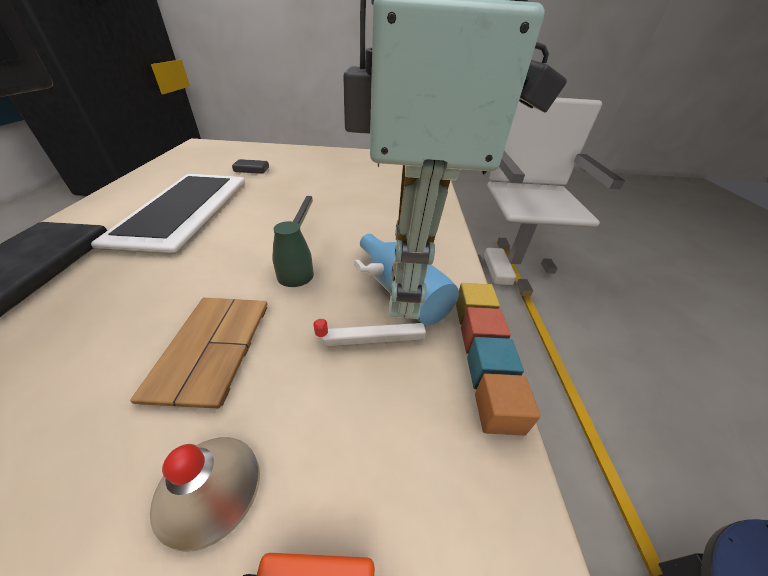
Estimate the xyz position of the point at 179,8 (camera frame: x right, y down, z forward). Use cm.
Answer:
(-174.6, -238.7, 260.9)

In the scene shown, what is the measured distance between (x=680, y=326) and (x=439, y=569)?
6.586 feet

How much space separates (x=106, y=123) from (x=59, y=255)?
7.702ft

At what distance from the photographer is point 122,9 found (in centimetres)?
221.4

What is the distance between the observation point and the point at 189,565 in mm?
275

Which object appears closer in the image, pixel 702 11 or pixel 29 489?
pixel 29 489

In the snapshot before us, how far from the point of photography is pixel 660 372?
1.377m

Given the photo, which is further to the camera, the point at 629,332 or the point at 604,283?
the point at 604,283

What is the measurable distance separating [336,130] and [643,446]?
3372 millimetres

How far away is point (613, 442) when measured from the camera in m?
1.128

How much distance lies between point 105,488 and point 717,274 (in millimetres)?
2985

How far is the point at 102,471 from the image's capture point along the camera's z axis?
0.327 metres

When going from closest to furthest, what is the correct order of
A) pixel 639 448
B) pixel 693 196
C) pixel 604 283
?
1. pixel 639 448
2. pixel 604 283
3. pixel 693 196

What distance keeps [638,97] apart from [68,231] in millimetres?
4206

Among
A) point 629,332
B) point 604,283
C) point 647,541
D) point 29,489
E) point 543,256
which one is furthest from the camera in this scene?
point 543,256

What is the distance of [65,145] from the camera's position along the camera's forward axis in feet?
6.945

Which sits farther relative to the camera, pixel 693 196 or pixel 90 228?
pixel 693 196

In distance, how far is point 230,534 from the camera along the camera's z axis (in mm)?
293

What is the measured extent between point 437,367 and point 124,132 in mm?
3020

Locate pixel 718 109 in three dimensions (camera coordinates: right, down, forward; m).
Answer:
(3.250, -1.734, 2.968)

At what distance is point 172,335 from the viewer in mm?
469

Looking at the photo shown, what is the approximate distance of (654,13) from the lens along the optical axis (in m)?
2.538

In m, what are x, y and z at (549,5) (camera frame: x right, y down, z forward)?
(1.368, -2.336, 2.526)
